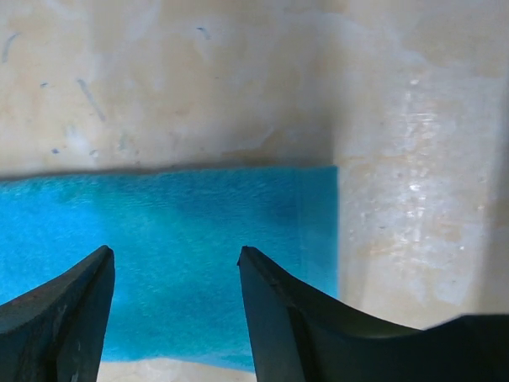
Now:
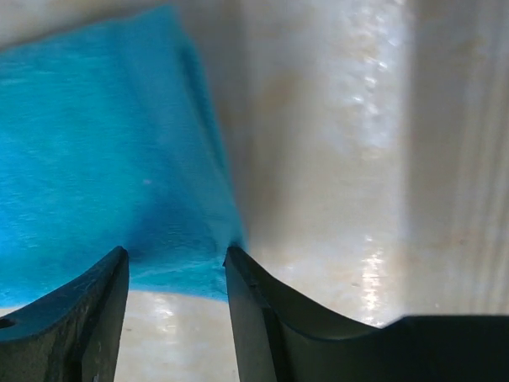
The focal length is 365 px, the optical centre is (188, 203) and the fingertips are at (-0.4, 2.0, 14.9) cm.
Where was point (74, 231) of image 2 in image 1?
[185, 311]
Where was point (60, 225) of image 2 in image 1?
[177, 302]
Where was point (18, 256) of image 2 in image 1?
[131, 320]
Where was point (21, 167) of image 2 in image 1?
[171, 250]
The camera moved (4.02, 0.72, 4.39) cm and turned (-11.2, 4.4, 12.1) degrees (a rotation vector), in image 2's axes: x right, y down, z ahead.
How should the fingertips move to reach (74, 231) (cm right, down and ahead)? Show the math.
In image 1: (185, 311)
Lens distortion: small
Without the rotation = (185, 311) rotated by (11.2, -4.4, -12.1) degrees = (172, 239)
Shift in x = 172 - 74 = 98 px
Pixels from centre = 172 - 188 = -16 px
Depth = (focal length × move right - pixels from centre × move ahead) / shift = (365 × 4.02 - (-16) × 4.39) / 98 = (1467.3 - (-70.24)) / 98 = 1537.54 / 98 = 15.7 cm
Right of the camera = (x - centre x) × depth / focal length = (74 - 188) × 15.7 / 365 = -4.9 cm
Down from the camera = (y - centre y) × depth / focal length = (231 - 203) × 15.7 / 365 = 1.2 cm
Offset = (right, down, depth) - fingertips = (-4.9, 1.2, 15.7) - (-0.4, 2.0, 14.9) = (-4.5, -0.8, 0.8) cm
Between the fingers? maybe
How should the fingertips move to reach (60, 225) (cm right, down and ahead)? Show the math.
In image 1: (177, 302)
Lens distortion: small
Without the rotation = (177, 302) rotated by (11.2, -4.4, -12.1) degrees = (163, 232)
Shift in x = 163 - 60 = 103 px
Pixels from centre = 163 - 188 = -25 px
Depth = (focal length × move right - pixels from centre × move ahead) / shift = (365 × 4.02 - (-25) × 4.39) / 103 = (1467.3 - (-109.75)) / 103 = 1577.05 / 103 = 15.3 cm
Right of the camera = (x - centre x) × depth / focal length = (60 - 188) × 15.3 / 365 = -5.4 cm
Down from the camera = (y - centre y) × depth / focal length = (225 - 203) × 15.3 / 365 = 0.9 cm
Offset = (right, down, depth) - fingertips = (-5.4, 0.9, 15.3) - (-0.4, 2.0, 14.9) = (-5.0, -1.1, 0.4) cm
Between the fingers? maybe
